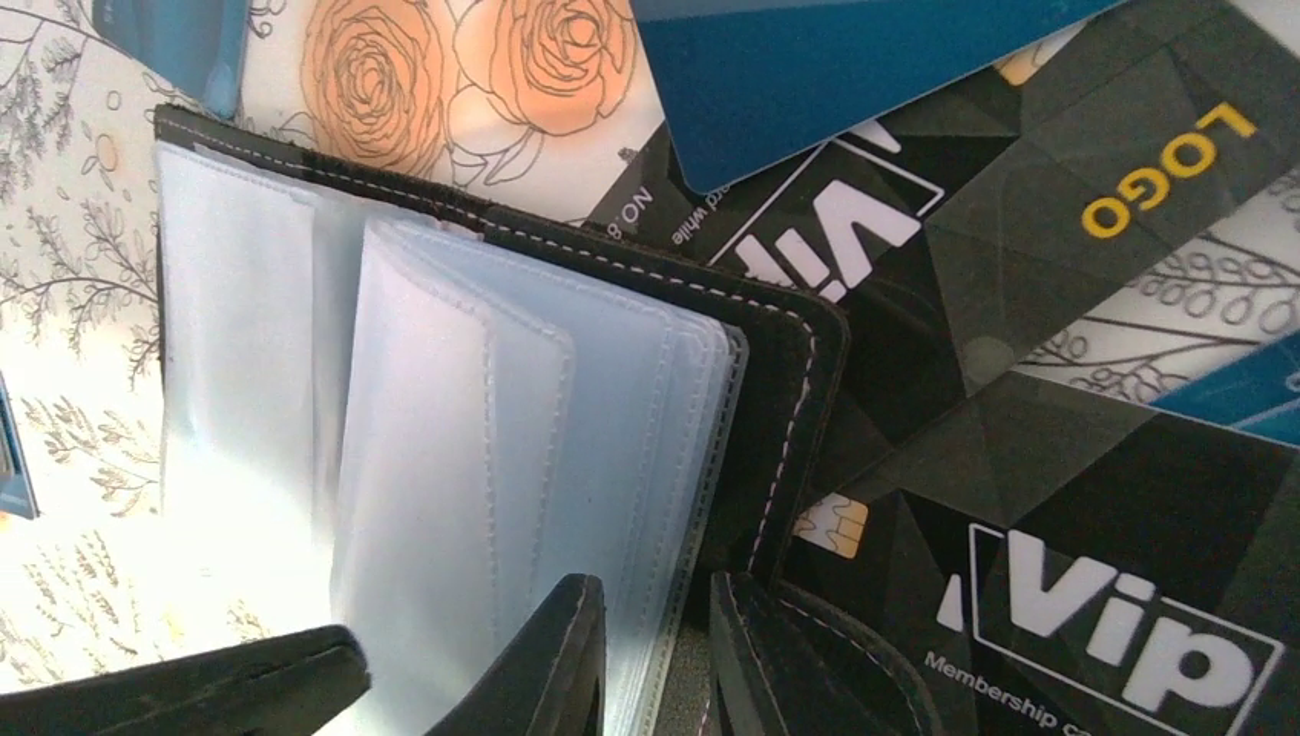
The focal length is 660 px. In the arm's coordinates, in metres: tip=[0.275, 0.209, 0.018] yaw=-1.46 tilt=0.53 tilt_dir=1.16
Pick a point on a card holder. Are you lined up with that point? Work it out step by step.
Card holder: at (460, 384)
Going straight down, the gripper lands at: (680, 592)
Gap right in the image ≈ -0.034 m
Gap up in the image ≈ 0.031 m
Image right, in the arm's axes = (cos(yaw), sin(yaw)) = (cos(-1.46), sin(-1.46)) = (0.111, -0.994)
Image up, in the arm's axes = (-sin(yaw), cos(yaw)) = (0.994, 0.111)
Move = gap right × image right + gap up × image up = -0.034 × (0.111, -0.994) + 0.031 × (0.994, 0.111) = (0.027, 0.037) m
New position = tip + move = (0.275, 0.209) + (0.027, 0.037) = (0.302, 0.246) m
Length of the move = √(0.027² + 0.037²) = 0.046 m
Lined up (within 0.02 m)? 0.046 ≥ 0.02, so no
